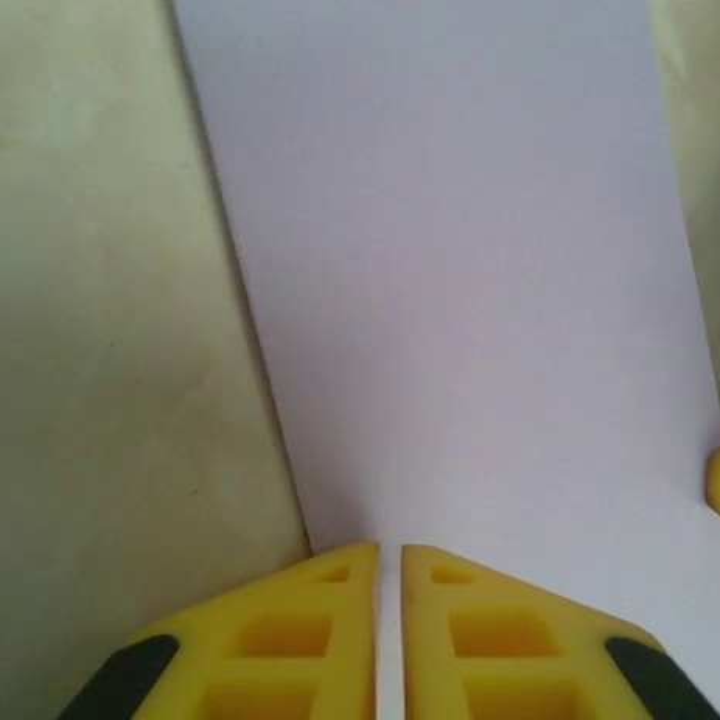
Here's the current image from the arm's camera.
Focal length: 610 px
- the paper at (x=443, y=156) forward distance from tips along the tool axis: 41 mm
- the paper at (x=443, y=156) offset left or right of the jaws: right by 9 mm
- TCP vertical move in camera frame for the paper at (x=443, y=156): up
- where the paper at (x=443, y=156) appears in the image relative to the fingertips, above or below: above
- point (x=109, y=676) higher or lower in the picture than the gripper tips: lower
